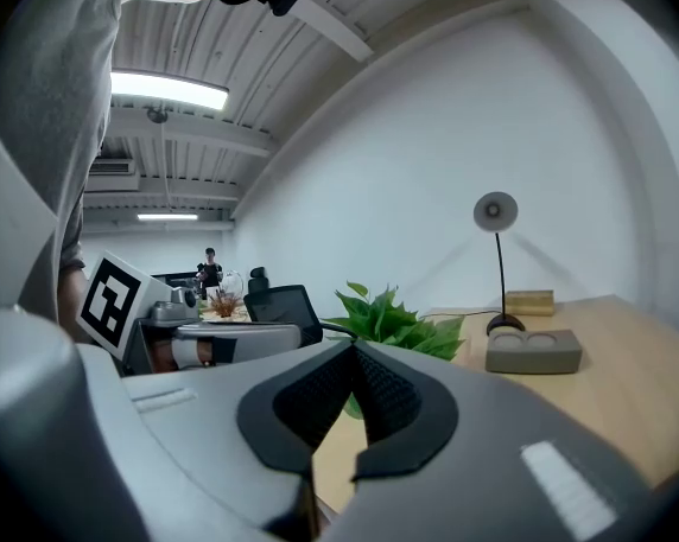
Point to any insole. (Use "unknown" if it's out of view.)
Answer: unknown
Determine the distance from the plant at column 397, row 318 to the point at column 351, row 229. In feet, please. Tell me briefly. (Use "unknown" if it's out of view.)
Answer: It's about 3.8 ft.
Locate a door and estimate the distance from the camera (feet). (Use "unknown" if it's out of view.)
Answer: unknown
